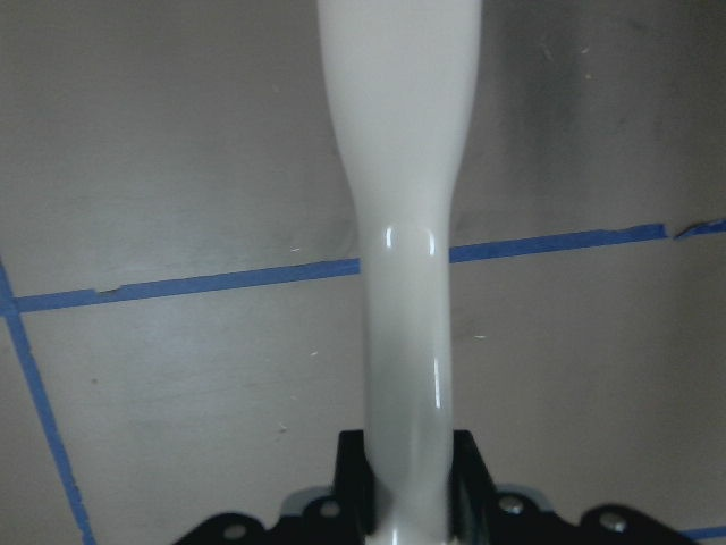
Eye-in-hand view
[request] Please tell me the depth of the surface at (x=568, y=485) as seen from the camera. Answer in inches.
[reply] 14.7
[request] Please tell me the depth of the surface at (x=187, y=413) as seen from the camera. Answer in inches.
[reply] 13.6
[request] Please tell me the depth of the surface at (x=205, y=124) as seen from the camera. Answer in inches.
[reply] 11.3
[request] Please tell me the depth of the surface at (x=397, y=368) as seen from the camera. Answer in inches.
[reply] 5.2
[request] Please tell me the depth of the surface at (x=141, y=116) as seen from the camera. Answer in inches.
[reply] 11.2
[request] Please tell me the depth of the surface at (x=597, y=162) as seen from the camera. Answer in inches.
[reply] 11.7
